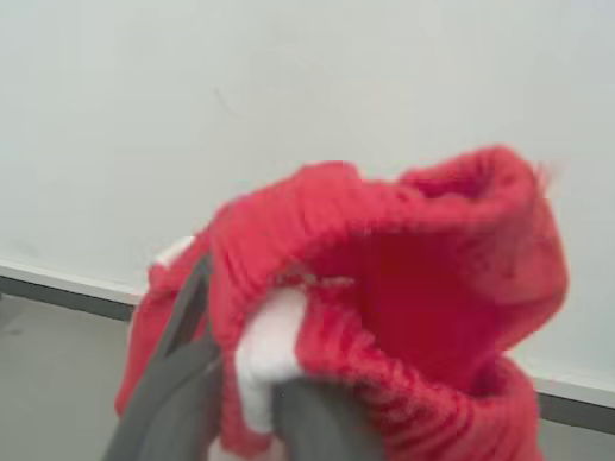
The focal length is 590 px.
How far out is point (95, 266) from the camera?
805 mm

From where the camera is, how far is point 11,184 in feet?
2.559

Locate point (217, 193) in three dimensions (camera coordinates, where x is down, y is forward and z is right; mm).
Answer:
(-42, 663, -100)

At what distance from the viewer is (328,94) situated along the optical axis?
0.555 metres

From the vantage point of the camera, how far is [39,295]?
2.878ft

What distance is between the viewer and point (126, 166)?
69.1 cm

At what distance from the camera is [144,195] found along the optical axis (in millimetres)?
706

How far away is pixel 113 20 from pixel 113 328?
441 millimetres

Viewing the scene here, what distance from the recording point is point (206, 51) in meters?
0.576

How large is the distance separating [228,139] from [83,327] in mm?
405

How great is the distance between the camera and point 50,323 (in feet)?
2.804

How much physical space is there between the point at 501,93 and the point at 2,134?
2.001ft

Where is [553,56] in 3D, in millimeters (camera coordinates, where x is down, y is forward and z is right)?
(-138, 471, 197)

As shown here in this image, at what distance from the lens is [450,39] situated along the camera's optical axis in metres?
0.492

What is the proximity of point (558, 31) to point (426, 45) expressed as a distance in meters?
0.102

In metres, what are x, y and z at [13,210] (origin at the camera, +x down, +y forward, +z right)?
(-0.026, 0.807, -0.415)
